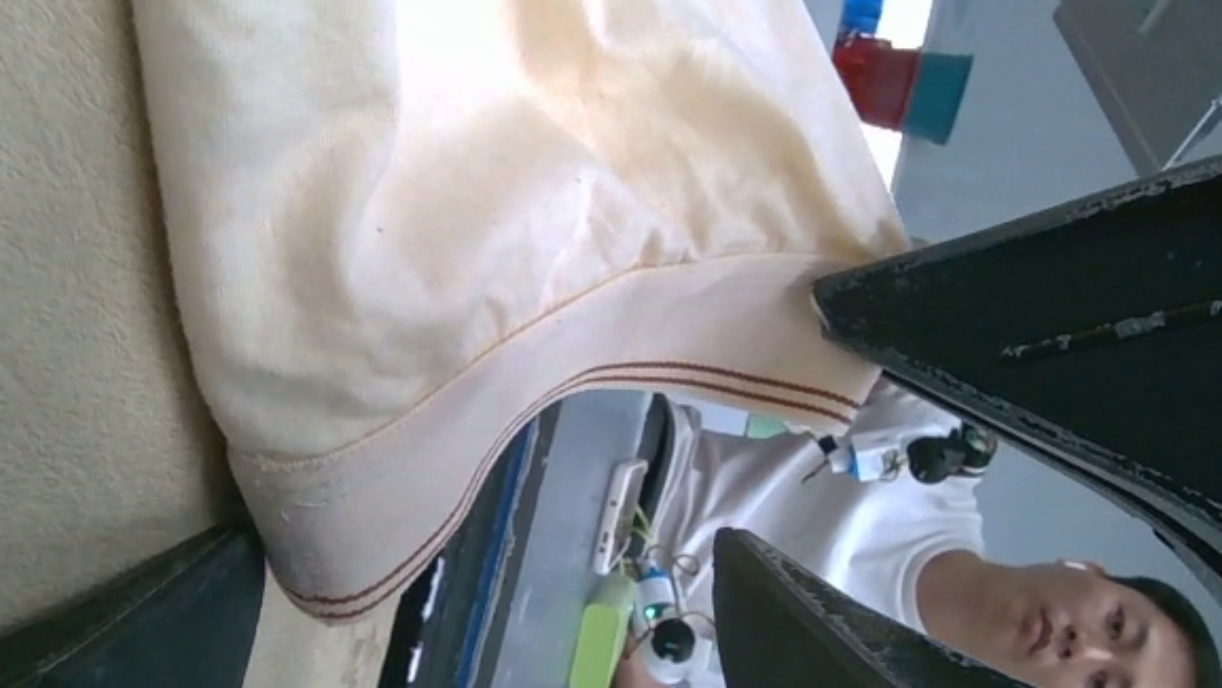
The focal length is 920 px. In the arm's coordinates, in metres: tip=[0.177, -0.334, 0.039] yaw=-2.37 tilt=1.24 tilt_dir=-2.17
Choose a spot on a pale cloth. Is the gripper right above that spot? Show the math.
Pale cloth: pixel (524, 185)
Going straight down, the gripper lands at: (429, 528)
Error right in the image ≈ 0.030 m
Error up in the image ≈ 0.049 m
Image right, in the arm's axes = (cos(yaw), sin(yaw)) = (cos(-2.37), sin(-2.37)) = (-0.717, -0.697)
Image up, in the arm's axes = (-sin(yaw), cos(yaw)) = (0.697, -0.717)
Move = error right * image right + error up * image up = 0.030 * (-0.717, -0.697) + 0.049 * (0.697, -0.717) = (0.013, -0.056) m
Target = tip + move = (0.177, -0.334) + (0.013, -0.056) = (0.190, -0.390) m
Distance to move = sqrt(0.013^2 + (-0.056)^2) = 0.057 m
Lined up (within 0.02 m)? 0.057 >= 0.02, so no
